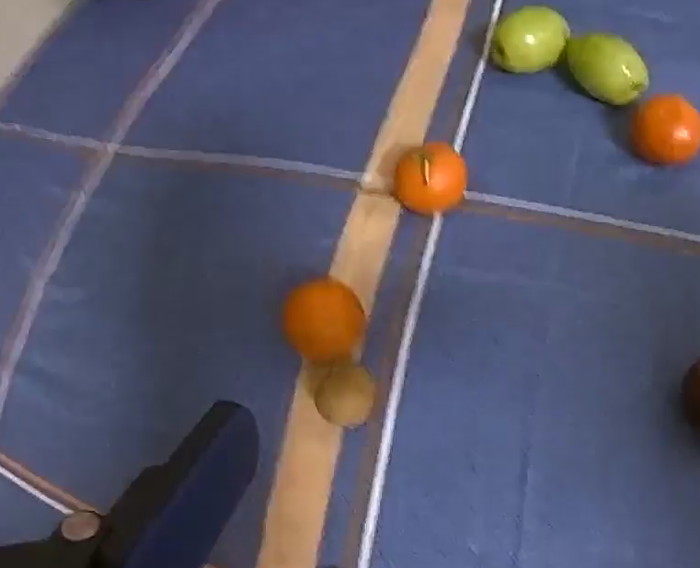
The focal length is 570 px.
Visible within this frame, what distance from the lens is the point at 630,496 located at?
0.652 feet

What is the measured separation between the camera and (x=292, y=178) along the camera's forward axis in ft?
1.022

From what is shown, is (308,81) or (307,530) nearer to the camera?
(307,530)

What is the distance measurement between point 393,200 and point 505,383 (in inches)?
4.39

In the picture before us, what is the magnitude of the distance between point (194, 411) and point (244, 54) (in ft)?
0.816

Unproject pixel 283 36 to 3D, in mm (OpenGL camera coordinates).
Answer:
(-54, 174, -377)

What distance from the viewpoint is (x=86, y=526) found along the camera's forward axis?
0.246ft

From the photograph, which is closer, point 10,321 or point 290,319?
point 290,319

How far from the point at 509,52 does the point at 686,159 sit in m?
0.118

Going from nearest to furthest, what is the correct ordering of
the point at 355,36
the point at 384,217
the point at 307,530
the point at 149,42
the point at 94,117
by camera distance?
the point at 307,530 < the point at 384,217 < the point at 355,36 < the point at 94,117 < the point at 149,42

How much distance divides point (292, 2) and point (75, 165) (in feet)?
0.663

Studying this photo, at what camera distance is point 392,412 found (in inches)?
9.47

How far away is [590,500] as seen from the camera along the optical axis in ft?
0.665

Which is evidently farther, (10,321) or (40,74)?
(40,74)

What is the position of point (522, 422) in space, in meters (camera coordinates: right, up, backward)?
(0.070, -0.059, -0.225)

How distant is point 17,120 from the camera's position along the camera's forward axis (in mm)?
417

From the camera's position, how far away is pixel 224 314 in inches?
11.10

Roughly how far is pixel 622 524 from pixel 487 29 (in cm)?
30.3

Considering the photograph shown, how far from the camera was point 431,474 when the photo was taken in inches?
8.85

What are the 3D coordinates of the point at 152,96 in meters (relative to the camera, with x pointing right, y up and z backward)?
(-0.150, 0.130, -0.380)

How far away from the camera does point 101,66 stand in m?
0.419

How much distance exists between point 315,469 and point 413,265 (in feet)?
0.348

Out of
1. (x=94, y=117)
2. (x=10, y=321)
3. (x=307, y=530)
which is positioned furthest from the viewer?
(x=94, y=117)
